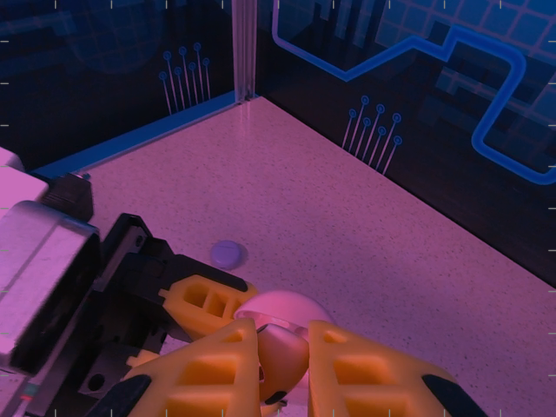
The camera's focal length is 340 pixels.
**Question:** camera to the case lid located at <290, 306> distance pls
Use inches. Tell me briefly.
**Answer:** 5.4 inches.

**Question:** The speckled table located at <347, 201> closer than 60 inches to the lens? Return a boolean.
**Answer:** true

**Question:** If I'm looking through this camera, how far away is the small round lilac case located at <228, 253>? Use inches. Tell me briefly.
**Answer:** About 20.7 inches from the camera.

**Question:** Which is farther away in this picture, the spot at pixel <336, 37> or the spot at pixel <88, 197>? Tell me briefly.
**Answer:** I'd go with the spot at pixel <336, 37>.

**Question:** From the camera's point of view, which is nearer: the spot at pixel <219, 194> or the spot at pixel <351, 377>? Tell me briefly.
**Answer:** the spot at pixel <351, 377>

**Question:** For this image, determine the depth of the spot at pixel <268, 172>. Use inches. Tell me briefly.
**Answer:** Estimated at 26.9 inches.

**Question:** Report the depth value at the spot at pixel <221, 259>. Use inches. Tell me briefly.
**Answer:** 20.5 inches or so.

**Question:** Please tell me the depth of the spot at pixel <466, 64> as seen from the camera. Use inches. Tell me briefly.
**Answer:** It's about 19.6 inches away.

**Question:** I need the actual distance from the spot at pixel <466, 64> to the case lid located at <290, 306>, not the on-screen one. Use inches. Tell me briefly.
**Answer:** My estimate is 20.4 inches.

